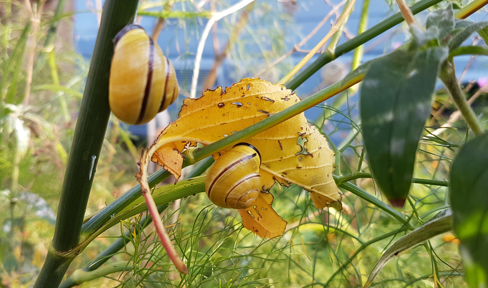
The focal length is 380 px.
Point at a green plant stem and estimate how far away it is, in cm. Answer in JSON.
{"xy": [214, 149], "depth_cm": 8.5}
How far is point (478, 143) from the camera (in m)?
0.06
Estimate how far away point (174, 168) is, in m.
0.09
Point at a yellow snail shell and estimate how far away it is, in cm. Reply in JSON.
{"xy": [139, 78], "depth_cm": 6.8}
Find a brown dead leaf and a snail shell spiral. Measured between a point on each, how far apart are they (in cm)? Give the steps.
Brown dead leaf: at (272, 144), depth ≈ 9.7 cm
Snail shell spiral: at (235, 178), depth ≈ 8.9 cm
Offset in the image plane ≈ 1.2 cm
Depth offset = 9.7 − 8.9 = 0.8 cm
Total distance = √(offset in the image plane² + depth offset²) = √(1.2² + 0.8²) = 1.4 cm
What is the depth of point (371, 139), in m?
0.06
